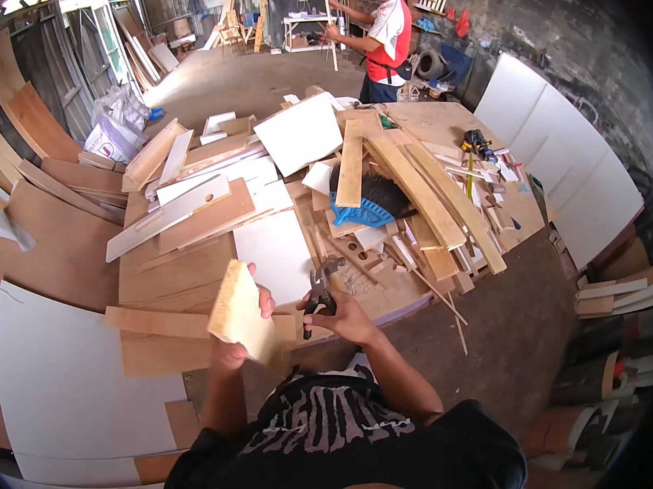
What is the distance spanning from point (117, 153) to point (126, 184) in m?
1.199

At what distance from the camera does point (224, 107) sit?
2.406m

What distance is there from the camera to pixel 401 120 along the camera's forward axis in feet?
4.316

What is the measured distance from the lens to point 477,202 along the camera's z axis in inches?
39.52

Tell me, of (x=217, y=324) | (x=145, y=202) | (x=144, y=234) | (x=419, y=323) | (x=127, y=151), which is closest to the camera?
(x=217, y=324)

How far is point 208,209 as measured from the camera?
822mm

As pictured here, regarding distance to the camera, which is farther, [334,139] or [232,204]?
[334,139]

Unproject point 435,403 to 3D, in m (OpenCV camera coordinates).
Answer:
(0.215, 0.301, 0.374)

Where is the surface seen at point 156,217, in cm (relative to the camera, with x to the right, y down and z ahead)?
(-67.3, -10.3, 82.6)

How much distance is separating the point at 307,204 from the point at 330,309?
594 mm

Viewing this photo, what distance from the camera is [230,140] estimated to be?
1019 millimetres

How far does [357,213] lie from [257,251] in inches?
16.14

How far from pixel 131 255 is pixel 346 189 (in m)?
0.887

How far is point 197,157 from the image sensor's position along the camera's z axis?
0.950 meters

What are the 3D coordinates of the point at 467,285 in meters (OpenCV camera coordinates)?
(0.516, 0.152, 0.798)

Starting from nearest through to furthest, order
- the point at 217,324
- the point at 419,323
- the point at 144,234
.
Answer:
the point at 217,324, the point at 144,234, the point at 419,323

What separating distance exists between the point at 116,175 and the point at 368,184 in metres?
2.033

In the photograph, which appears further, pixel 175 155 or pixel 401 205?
pixel 175 155

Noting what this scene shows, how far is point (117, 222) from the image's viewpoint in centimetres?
120.3

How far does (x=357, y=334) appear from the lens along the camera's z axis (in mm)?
424

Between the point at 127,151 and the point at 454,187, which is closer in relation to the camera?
the point at 454,187

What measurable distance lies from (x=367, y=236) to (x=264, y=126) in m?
0.514

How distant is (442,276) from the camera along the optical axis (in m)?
0.647
